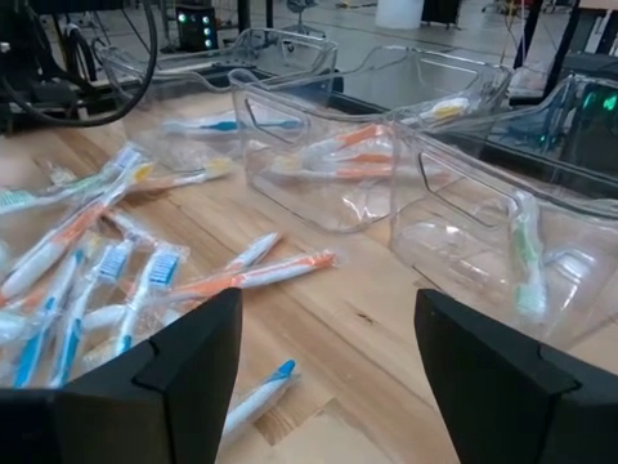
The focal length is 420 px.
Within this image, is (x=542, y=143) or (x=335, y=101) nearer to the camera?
(x=542, y=143)

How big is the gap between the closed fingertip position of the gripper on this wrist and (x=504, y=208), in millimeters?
167

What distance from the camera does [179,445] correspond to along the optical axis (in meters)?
0.064

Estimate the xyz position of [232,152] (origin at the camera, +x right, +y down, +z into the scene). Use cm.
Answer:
(-9.2, -9.4, 49.6)

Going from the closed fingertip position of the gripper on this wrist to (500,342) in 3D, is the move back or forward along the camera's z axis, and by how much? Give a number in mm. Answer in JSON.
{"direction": "back", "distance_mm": 33}

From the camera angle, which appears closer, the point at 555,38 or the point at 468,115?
the point at 468,115

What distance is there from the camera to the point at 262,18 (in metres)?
5.299

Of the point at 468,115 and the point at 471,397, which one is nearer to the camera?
the point at 471,397

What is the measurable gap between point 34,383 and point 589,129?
0.506 meters

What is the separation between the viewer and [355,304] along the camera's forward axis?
291 millimetres

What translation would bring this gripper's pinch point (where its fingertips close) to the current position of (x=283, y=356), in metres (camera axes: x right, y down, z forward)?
(-0.021, 0.055, 0.141)

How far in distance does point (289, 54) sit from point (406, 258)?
20.26 inches

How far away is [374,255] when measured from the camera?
13.33 inches

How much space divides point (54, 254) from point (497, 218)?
311 mm

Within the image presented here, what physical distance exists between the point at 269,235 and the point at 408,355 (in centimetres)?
14.8

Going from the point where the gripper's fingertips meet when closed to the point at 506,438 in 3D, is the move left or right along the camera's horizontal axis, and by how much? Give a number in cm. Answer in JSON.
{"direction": "right", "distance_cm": 2.7}

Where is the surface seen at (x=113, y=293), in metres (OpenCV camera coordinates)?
(-0.134, 0.042, 0.280)

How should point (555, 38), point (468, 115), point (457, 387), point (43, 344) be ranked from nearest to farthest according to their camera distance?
point (457, 387) → point (43, 344) → point (468, 115) → point (555, 38)

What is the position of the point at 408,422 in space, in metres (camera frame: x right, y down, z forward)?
(0.052, 0.099, 0.219)

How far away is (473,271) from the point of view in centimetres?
30.4

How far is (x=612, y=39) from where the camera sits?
110.81 inches

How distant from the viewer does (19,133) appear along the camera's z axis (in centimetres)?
52.6

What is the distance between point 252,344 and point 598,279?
0.642 feet

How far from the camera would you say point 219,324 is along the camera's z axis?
0.082 meters

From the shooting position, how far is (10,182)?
417 mm

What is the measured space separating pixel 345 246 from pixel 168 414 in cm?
29.3

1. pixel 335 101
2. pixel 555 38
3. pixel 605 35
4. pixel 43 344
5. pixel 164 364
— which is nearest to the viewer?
pixel 164 364
